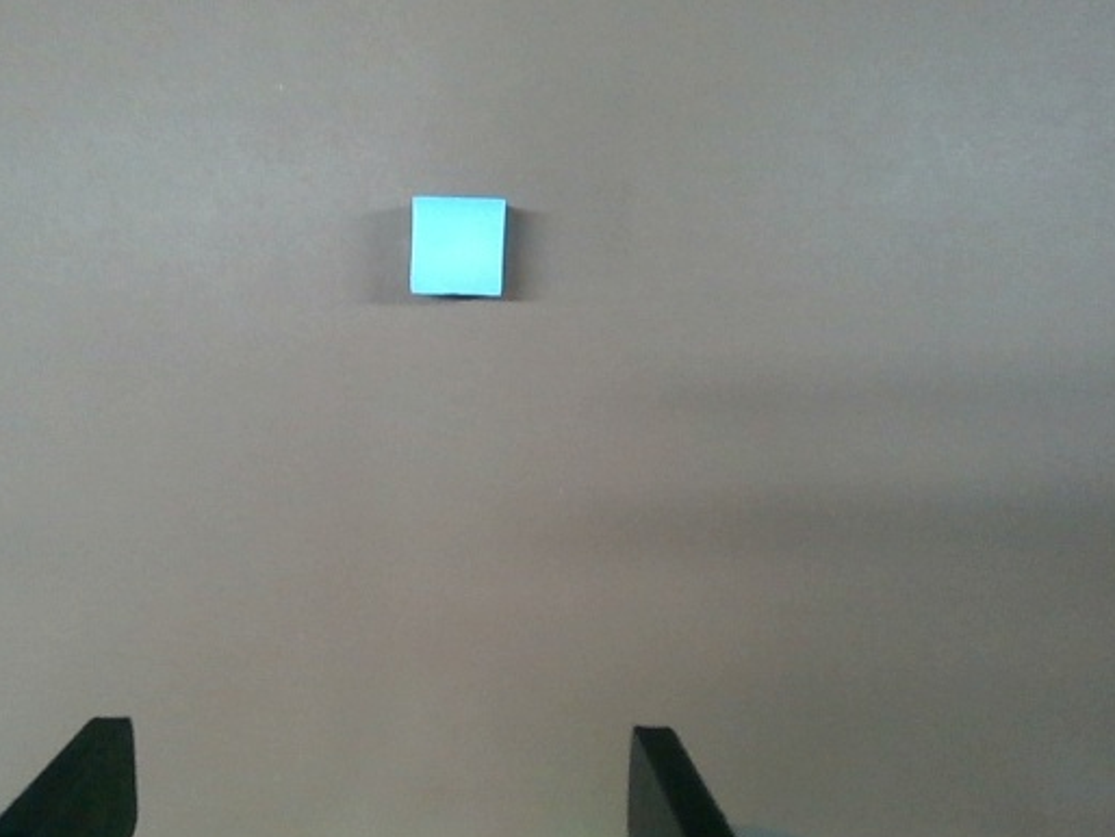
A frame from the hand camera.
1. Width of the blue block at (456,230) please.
I'd say 5.8cm.
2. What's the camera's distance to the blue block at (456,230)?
Close to 53.5cm.
